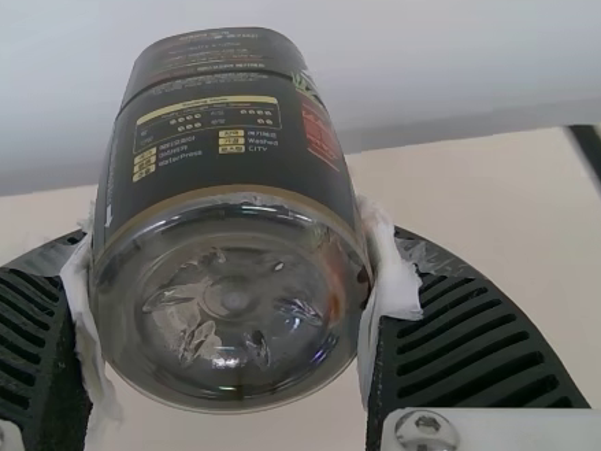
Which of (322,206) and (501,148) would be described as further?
(501,148)

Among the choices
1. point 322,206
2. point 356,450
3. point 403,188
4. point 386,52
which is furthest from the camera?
point 386,52

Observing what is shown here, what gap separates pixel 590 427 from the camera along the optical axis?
0.07m

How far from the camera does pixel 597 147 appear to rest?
0.33 meters

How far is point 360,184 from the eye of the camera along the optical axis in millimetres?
338

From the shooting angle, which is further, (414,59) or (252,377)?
(414,59)

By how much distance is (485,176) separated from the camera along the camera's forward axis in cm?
32.8

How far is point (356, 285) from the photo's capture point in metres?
0.10

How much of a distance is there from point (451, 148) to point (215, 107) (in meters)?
0.26

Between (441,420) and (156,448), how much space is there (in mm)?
208

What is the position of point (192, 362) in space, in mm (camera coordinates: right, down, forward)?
(-22, 27, 105)

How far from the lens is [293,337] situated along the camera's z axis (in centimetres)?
10.6

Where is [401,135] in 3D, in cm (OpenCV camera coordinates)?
(7.2, -6.5, 39.3)

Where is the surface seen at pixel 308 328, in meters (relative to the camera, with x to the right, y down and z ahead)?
(0.002, 0.020, 0.105)

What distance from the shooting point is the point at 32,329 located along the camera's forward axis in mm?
86

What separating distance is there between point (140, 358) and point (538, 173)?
0.932 feet

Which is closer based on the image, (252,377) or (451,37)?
(252,377)

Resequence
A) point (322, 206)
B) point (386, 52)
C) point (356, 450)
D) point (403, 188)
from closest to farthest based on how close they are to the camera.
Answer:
point (322, 206)
point (356, 450)
point (403, 188)
point (386, 52)

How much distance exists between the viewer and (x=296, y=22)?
0.34 metres

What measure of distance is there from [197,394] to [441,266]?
0.178 ft

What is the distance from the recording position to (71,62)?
1.180 feet
